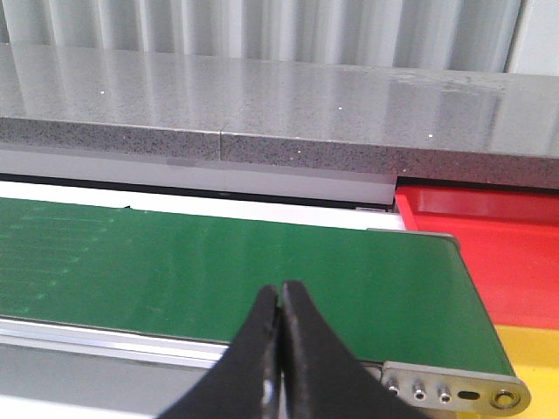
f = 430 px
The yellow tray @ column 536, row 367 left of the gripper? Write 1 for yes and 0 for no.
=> 0
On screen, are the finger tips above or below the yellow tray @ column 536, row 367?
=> The finger tips appear above the yellow tray @ column 536, row 367 in the picture.
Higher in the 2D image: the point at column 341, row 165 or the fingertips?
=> In the 2D image, the point at column 341, row 165 appears higher than the fingertips.
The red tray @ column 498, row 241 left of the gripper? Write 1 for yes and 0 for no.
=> 0
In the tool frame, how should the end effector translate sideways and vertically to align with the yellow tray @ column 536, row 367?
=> You'd move 19.2 cm right and 15.9 cm down.
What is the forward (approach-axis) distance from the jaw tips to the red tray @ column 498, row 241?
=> About 33.7 cm along the axis.
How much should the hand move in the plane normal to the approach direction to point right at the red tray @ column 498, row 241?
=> Go 24.8 cm right and 14.3 cm down.
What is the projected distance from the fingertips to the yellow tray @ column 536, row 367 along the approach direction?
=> Something like 15.6 cm.
